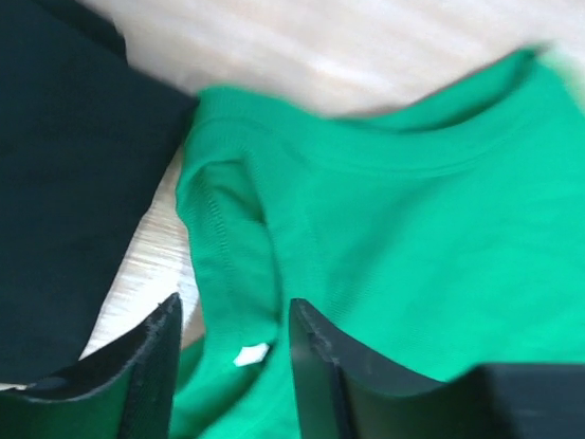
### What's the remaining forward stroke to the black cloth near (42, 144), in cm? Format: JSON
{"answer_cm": 5.7}

